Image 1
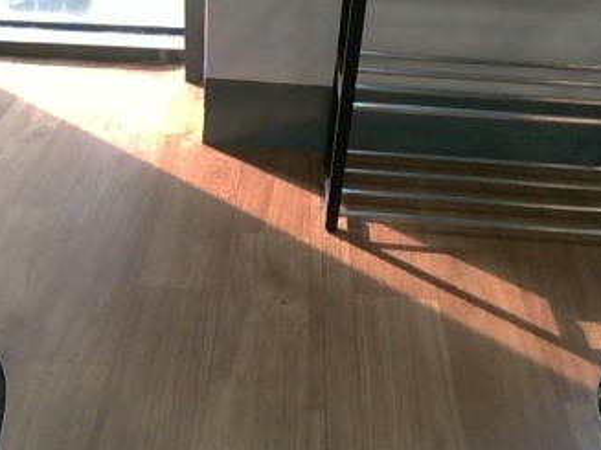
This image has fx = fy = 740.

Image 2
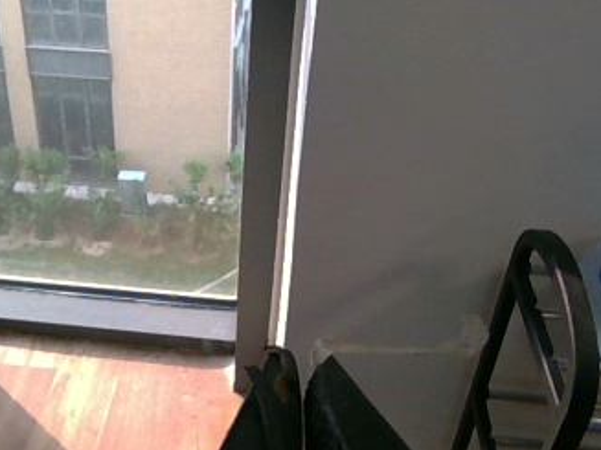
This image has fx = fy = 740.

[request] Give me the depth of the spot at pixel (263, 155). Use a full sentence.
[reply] The spot at pixel (263, 155) appears at a camera distance of 835 millimeters.
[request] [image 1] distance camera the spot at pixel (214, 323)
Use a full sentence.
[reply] The spot at pixel (214, 323) appears at a camera distance of 833 millimeters.
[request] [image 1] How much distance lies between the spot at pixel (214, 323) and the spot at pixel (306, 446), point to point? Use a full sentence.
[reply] The actual distance between the spot at pixel (214, 323) and the spot at pixel (306, 446) is close to 190 millimeters.
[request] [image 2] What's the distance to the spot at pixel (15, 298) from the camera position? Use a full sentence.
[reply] The camera is separated from the spot at pixel (15, 298) by 1173 millimeters.
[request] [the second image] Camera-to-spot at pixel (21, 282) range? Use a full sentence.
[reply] The camera sees the spot at pixel (21, 282) at a depth of 1188 millimeters.
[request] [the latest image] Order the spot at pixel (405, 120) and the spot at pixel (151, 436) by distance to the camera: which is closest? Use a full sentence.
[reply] Between the spot at pixel (151, 436) and the spot at pixel (405, 120), the nearer to the camera turns out to be the spot at pixel (405, 120).
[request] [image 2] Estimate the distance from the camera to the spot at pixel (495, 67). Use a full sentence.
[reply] The camera is separated from the spot at pixel (495, 67) by 572 millimeters.
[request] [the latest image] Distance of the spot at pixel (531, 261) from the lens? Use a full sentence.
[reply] As far as I can tell, the spot at pixel (531, 261) is 621 millimeters from the camera.
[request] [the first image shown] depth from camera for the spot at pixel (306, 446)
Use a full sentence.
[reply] The distance between the camera and the spot at pixel (306, 446) comes out to 709 millimeters.
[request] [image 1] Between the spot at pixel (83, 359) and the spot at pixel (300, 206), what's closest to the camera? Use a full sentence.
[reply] Between the spot at pixel (83, 359) and the spot at pixel (300, 206), the lens is nearest to the spot at pixel (83, 359).
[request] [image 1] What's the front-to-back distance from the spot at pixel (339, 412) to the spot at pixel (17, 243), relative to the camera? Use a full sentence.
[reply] Compared with the spot at pixel (339, 412), the spot at pixel (17, 243) is farther from the lens by 190 millimeters.
